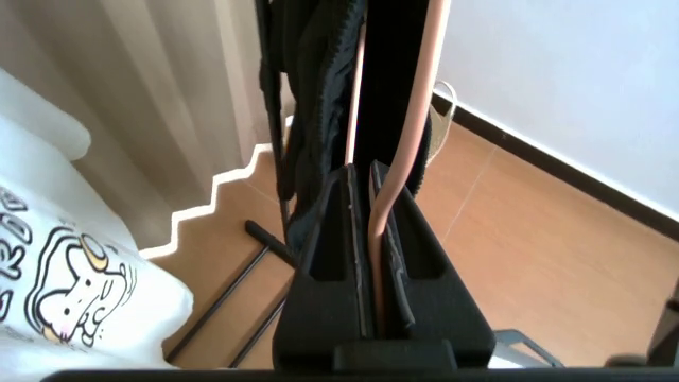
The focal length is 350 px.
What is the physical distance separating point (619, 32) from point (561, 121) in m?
0.363

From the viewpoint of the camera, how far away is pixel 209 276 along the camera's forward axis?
1.144 metres

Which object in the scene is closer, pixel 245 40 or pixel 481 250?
pixel 245 40

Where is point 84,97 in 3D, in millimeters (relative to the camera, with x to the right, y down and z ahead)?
(-506, -187, 681)

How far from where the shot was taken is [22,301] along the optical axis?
1.009ft

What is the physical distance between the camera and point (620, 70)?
1.122 m

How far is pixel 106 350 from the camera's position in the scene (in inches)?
17.56

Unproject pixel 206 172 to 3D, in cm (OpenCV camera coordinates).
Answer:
(-42.9, -6.0, 112.4)

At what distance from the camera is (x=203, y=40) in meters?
0.804

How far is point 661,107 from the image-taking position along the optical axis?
1121mm

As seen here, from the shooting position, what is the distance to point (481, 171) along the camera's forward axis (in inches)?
58.25

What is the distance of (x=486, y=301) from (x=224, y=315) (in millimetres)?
881

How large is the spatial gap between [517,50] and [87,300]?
1.468 metres

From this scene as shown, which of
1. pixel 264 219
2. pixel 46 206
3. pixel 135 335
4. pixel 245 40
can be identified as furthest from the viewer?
pixel 264 219

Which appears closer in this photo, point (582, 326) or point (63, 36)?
point (63, 36)

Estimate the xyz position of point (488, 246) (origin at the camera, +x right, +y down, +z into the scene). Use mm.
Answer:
(573, 213, 1304)

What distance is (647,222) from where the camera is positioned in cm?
137.1

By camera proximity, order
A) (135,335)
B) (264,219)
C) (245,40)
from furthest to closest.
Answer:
(264,219)
(245,40)
(135,335)

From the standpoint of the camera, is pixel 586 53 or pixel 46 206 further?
pixel 586 53

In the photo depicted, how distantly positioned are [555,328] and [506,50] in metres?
1.019

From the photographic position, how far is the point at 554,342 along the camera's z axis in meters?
1.127

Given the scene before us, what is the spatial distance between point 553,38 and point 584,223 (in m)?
0.728

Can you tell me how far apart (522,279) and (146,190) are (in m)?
1.281
